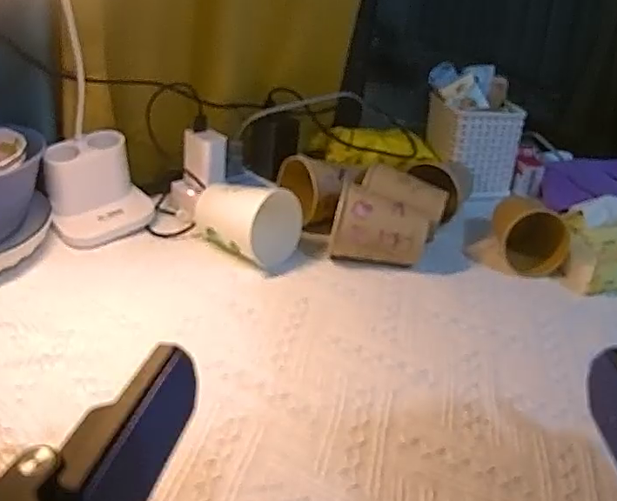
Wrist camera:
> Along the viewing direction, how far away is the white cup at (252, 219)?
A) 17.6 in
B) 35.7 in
A)
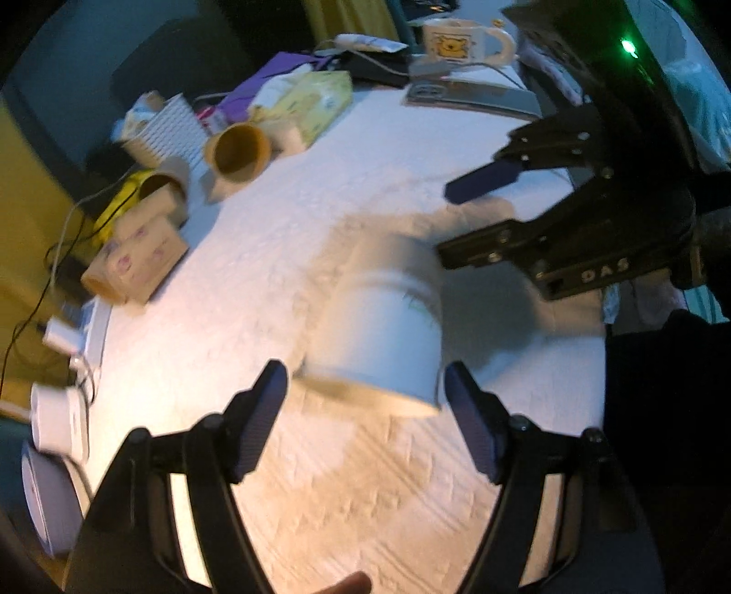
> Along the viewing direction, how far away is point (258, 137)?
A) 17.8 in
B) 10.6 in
B)
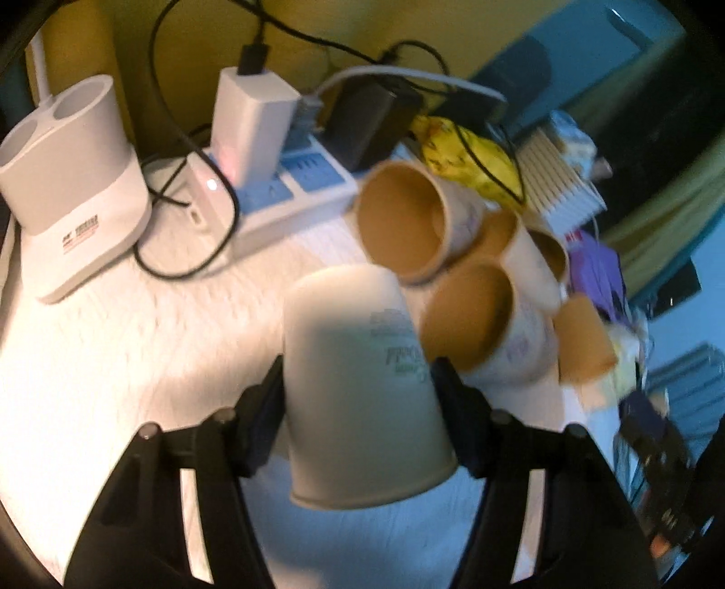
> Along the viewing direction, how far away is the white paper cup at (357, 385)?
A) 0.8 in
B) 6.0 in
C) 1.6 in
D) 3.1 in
D)
